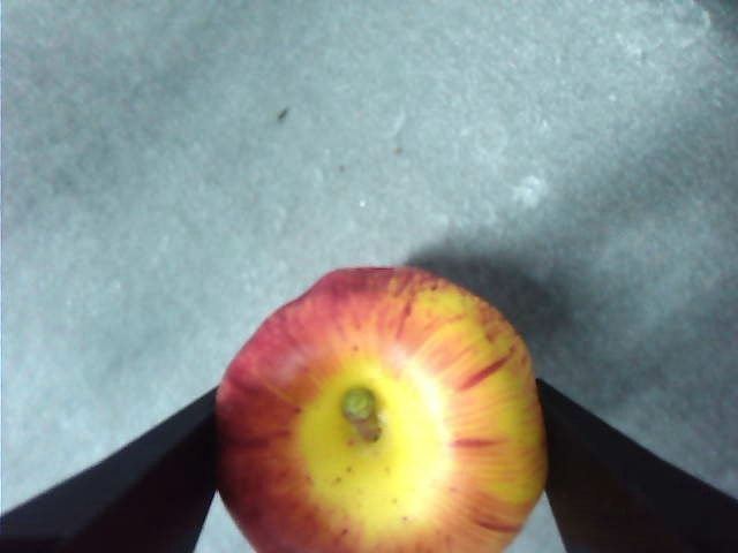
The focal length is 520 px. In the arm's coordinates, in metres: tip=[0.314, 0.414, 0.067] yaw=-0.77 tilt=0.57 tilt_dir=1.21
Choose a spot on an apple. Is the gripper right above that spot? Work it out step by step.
Apple: pixel (381, 410)
Where the gripper would land: (382, 399)
Offset right in the image ≈ 0.006 m
Offset up in the image ≈ 0.001 m
Image right, in the arm's axes = (cos(yaw), sin(yaw)) = (cos(-0.77), sin(-0.77)) = (0.718, -0.696)
Image up, in the arm's axes = (-sin(yaw), cos(yaw)) = (0.696, 0.718)
Move = offset right × image right + offset up × image up = 0.006 × (0.718, -0.696) + 0.001 × (0.696, 0.718) = (0.005, -0.003) m
Goal = tip + move = (0.314, 0.414) + (0.005, -0.003) = (0.319, 0.411) m
Length of the move = √(0.005² + (-0.003)²) = 0.006 m
Lined up (within 0.02 m)? 0.006 < 0.02, so yes
